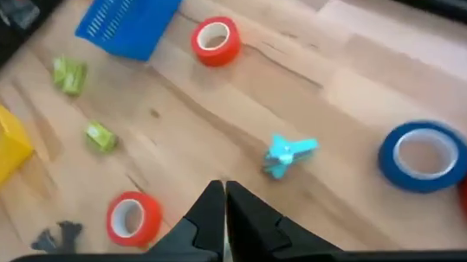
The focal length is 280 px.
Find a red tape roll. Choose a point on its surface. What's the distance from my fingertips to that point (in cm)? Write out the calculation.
Where the fingertips would meet: pixel (230, 197), depth ≈ 10.9 cm
Red tape roll: pixel (217, 54), depth ≈ 35.6 cm
Forward = object depth − fingertip depth = 35.6 − 10.9 = 24.7 cm
Right of the fingertips ≈ 0.7 cm
Down from the fingertips ≈ -13.9 cm
Straight-line distance = √(forward² + right² + down²) = √(24.7² + 0.7² + (-13.9)²) = 28.4 cm
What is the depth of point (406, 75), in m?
0.307
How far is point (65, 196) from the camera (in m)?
0.395
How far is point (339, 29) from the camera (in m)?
0.343
